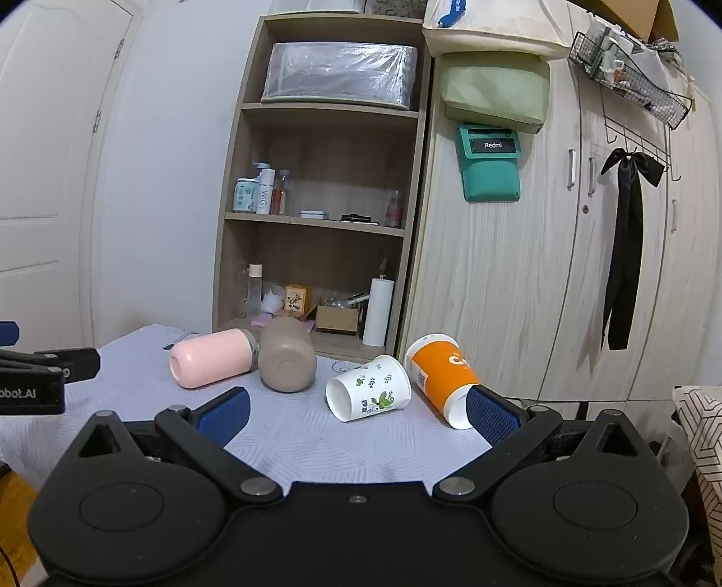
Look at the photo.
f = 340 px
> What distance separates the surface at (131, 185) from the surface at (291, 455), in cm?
Approximately 138.6 cm
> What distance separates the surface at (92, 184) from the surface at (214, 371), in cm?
Approximately 133.4 cm
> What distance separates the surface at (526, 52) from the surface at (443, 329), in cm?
Approximately 65.3 cm
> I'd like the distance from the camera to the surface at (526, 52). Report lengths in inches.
Approximately 18.3 in
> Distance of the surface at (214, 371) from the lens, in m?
Approximately 0.380 m
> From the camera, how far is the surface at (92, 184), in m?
Approximately 1.035 m
